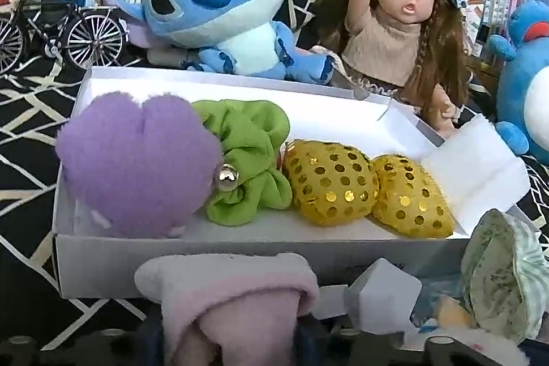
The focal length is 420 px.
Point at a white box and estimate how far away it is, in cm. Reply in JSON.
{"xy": [161, 267], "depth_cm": 13.9}
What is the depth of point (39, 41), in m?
0.402
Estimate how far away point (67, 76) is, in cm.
40.5
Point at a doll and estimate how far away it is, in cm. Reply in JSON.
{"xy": [395, 30], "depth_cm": 42.8}
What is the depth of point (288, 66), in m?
0.422
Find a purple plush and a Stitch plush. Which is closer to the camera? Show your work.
Purple plush: pixel (134, 161), depth ~ 19.6 cm
Stitch plush: pixel (219, 2), depth ~ 35.8 cm
Compare the depths: 19.6 < 35.8
Answer: purple plush
